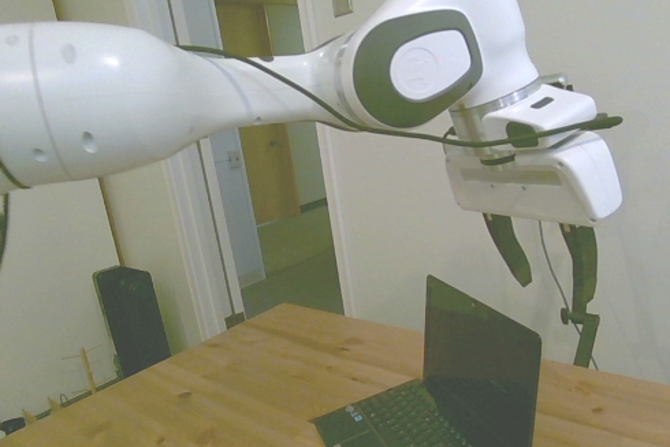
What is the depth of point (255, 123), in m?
0.502
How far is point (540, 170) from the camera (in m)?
0.467
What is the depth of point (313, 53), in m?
0.508
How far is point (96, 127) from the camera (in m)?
0.348
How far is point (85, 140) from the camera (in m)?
0.349
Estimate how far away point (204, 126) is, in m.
0.456
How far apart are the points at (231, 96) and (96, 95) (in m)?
0.151
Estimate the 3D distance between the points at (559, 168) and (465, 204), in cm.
16.1
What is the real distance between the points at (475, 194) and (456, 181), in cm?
3.0
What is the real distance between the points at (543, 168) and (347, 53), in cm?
19.3
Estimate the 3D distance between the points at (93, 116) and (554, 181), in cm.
35.6
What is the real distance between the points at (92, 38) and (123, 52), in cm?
1.9
